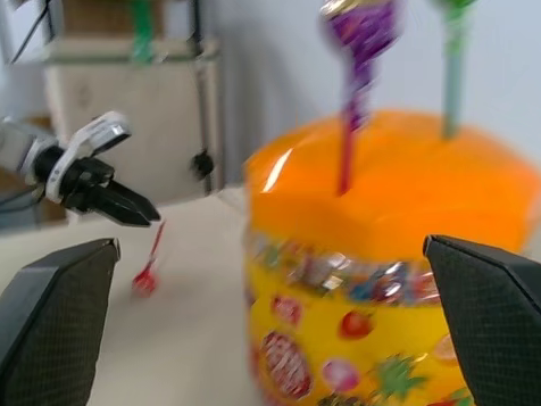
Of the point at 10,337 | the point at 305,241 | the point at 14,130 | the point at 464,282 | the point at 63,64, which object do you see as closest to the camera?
the point at 10,337

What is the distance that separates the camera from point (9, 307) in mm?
64

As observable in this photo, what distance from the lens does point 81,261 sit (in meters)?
0.08

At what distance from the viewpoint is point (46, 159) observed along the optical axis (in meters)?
0.45

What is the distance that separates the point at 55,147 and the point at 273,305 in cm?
34.9

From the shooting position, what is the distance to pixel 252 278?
0.769 ft

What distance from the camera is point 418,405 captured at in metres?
0.20

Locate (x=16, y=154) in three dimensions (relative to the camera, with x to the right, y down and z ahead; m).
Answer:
(-0.266, -0.052, 0.454)

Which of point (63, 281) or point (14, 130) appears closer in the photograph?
point (63, 281)

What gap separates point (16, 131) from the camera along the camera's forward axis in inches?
17.92

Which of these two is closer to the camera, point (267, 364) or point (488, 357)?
point (488, 357)

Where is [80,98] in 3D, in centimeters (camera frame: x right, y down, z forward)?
(-44.3, -24.4, 102.2)

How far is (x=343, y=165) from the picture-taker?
187 mm

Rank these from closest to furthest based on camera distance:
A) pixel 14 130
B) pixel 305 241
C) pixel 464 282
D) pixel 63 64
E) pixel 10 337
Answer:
pixel 10 337, pixel 464 282, pixel 305 241, pixel 14 130, pixel 63 64

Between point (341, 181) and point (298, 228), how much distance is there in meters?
0.03

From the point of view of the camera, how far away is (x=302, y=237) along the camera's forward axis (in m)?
0.20

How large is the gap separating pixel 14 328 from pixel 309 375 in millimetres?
178

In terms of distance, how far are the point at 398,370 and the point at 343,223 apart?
0.238ft

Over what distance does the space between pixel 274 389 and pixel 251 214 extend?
95mm

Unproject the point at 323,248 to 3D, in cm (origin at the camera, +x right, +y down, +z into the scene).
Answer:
(2.3, 2.0, 19.2)

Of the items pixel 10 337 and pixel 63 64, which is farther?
pixel 63 64

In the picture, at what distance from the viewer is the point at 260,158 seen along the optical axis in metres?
0.24

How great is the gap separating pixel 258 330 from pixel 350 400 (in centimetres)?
5.9
